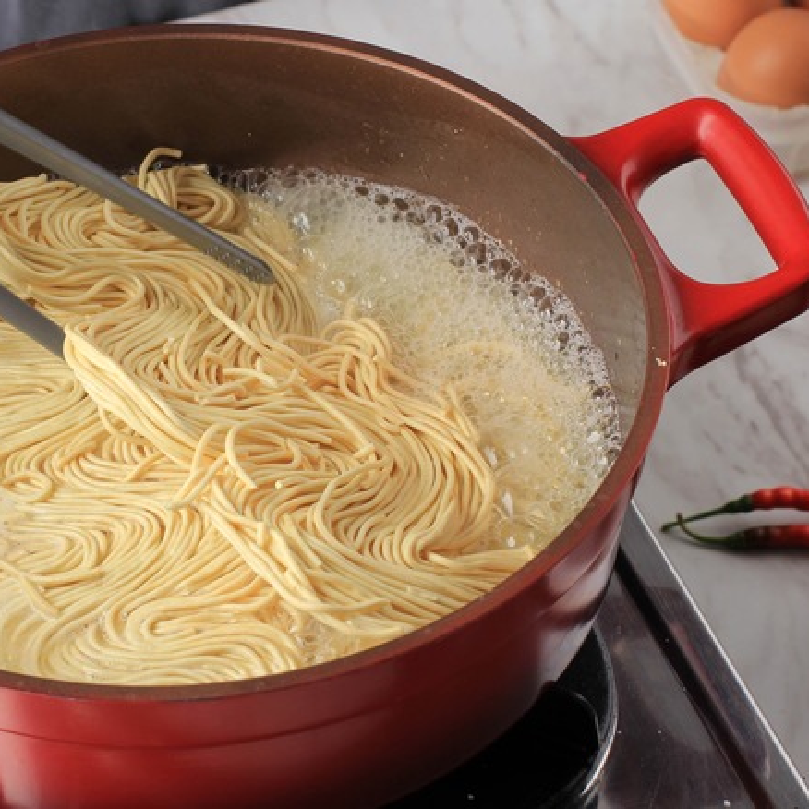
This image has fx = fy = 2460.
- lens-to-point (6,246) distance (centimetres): 74.4
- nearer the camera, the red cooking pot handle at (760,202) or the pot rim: pot rim
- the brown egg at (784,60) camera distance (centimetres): 87.7
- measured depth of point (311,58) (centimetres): 74.8
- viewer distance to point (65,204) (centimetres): 77.8
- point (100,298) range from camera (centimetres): 75.9
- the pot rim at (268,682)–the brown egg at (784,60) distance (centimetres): 40.1
